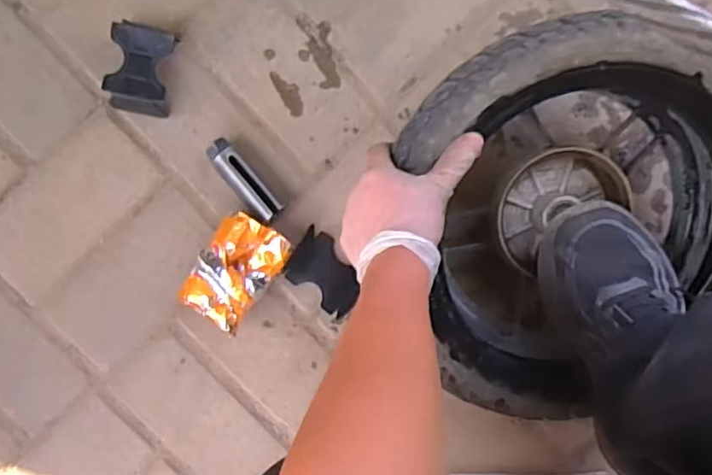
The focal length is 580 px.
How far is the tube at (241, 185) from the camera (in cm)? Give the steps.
Endpoints: (214, 141), (273, 221)
True size ≈ 9.8 cm
Apparent size = √((273 − 214)² + (221 − 141)²) = 99 px
Distance = focal length × true size / apparent size = 580 × 9.8 / 99 = 57.4 cm
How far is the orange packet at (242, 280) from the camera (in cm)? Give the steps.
Endpoints: (266, 225), (205, 318)
True size ≈ 10.9 cm
Apparent size = √((266 − 205)² + (318 − 225)²) = 111 px
Distance = focal length × true size / apparent size = 580 × 10.9 / 111 = 57.0 cm
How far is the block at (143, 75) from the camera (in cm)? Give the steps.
Endpoints: (147, 25), (132, 113)
True size ≈ 8.7 cm
Apparent size = √((147 − 132)² + (113 − 25)²) = 89 px
Distance = focal length × true size / apparent size = 580 × 8.7 / 89 = 56.7 cm
